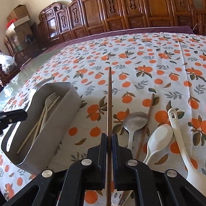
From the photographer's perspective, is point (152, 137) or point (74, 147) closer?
point (152, 137)

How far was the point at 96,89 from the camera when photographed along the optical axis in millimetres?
315

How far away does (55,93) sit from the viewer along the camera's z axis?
33.1cm

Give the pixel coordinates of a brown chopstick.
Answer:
[109,99]

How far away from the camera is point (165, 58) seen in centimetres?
32.6

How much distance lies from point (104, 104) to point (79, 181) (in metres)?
0.212

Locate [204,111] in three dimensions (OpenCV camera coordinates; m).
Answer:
(0.184, 0.015, 0.174)

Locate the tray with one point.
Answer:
[60,116]

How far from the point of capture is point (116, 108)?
0.817 ft

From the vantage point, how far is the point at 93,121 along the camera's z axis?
244 mm

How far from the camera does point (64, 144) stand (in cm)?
22.5

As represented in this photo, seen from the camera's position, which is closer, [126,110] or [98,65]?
[126,110]

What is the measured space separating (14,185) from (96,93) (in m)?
0.298

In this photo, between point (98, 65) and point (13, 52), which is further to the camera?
point (13, 52)

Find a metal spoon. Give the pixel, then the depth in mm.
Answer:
(135,122), 199 mm

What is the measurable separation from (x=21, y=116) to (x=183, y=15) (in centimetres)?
131.8

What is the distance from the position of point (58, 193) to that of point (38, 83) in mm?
515

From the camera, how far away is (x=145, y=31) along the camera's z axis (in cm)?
88.2

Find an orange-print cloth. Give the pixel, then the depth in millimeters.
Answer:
(191, 70), 258 millimeters

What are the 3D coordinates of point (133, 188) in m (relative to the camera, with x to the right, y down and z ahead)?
(0.018, 0.053, 0.064)

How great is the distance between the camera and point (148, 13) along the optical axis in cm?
91.3
